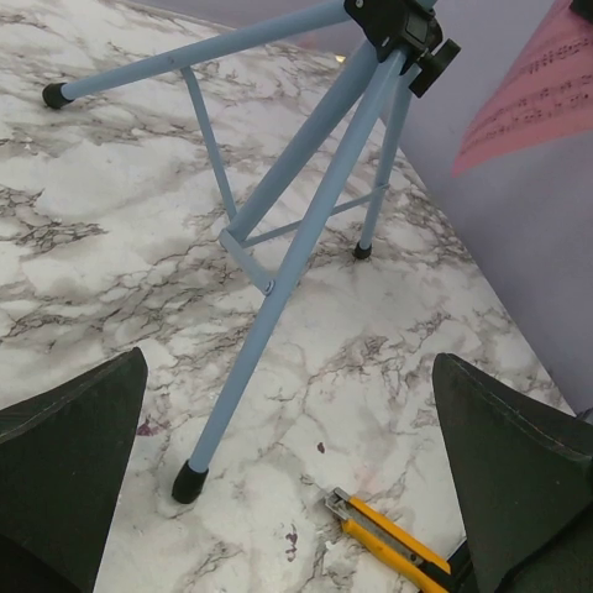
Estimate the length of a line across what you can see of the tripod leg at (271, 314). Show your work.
Physical size ≈ 30.5 cm
Endpoints: (180, 501), (400, 51)
Apparent size = √((400 - 180)² + (501 - 51)²) = 501 px
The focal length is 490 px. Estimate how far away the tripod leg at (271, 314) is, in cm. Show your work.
Depth = focal length × physical size / apparent size = 490 × 30.5 / 501 = 29.8 cm
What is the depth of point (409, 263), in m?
0.65
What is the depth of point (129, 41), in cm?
54.9
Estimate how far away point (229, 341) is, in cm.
41.7
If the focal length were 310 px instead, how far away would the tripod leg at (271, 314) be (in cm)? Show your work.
Depth = focal length × physical size / apparent size = 310 × 30.5 / 501 = 18.9 cm
